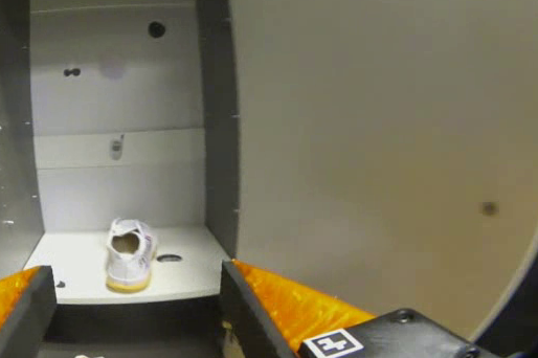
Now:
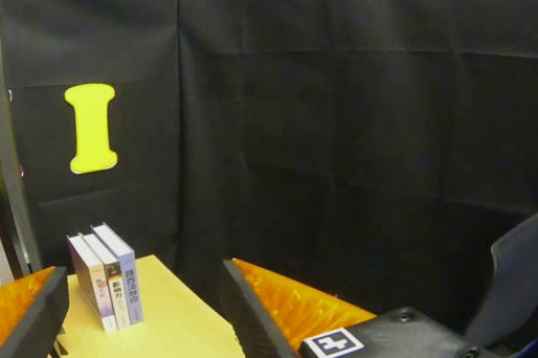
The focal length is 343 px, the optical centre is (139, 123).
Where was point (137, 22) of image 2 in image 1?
hidden
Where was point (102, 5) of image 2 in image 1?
hidden
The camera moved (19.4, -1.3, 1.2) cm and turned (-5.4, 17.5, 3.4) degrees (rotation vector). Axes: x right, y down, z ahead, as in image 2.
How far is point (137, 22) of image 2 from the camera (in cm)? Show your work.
Same point in image 1: hidden, so can't triangulate
Depth ~ 100.0 cm
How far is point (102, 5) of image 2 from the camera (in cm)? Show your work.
Same point in image 1: hidden, so can't triangulate
Depth ~ 93.8 cm
